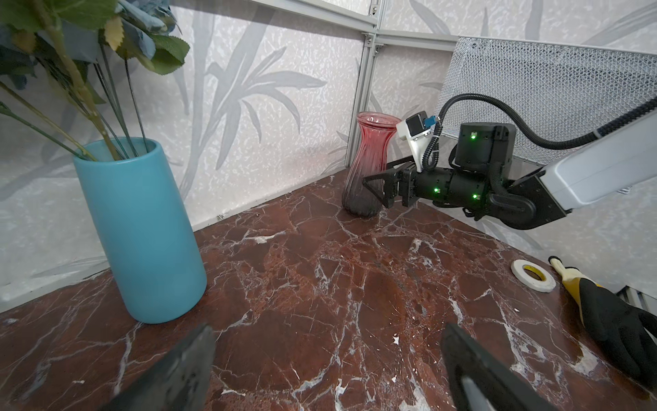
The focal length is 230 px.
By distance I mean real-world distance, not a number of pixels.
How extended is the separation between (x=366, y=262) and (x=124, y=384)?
372 millimetres

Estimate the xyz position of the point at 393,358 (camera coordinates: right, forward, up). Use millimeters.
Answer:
(90, 317, -198)

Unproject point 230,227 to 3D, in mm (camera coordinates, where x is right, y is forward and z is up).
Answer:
(-204, 484, -46)

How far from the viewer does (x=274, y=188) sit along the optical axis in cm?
64.1

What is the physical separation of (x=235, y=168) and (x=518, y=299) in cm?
62.6

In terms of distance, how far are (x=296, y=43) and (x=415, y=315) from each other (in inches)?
22.39

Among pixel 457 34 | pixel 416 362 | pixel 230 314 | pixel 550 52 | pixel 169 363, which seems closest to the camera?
pixel 169 363

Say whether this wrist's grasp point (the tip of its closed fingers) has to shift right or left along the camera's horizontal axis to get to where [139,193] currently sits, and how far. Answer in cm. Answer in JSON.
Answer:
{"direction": "left", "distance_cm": 18.8}

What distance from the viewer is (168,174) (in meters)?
0.26

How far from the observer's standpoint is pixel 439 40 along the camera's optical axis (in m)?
0.55

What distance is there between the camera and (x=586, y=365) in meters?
0.34

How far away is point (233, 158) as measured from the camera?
1.696 feet

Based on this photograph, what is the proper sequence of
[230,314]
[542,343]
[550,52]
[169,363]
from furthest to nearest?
[550,52], [542,343], [230,314], [169,363]

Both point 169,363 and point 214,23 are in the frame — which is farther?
point 214,23

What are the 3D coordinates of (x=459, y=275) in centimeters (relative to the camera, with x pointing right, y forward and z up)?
(26.3, 45.8, -13.2)

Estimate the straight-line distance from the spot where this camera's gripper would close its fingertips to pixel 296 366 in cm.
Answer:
25.0

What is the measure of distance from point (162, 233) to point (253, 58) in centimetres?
36.5

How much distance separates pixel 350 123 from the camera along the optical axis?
2.576 ft

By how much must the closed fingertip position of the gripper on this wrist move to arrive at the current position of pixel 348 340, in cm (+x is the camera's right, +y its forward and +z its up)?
(3.1, 23.5, -13.1)

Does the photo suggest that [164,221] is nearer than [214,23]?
Yes

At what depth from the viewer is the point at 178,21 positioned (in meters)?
0.35

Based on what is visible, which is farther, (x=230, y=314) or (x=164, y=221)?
(x=230, y=314)

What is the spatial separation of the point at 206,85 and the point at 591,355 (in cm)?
76.1

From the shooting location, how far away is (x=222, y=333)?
316mm

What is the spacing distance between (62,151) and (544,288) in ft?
2.72

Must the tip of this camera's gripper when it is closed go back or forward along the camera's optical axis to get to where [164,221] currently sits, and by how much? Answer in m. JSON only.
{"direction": "forward", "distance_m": 0.165}

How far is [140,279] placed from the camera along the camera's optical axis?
270 mm
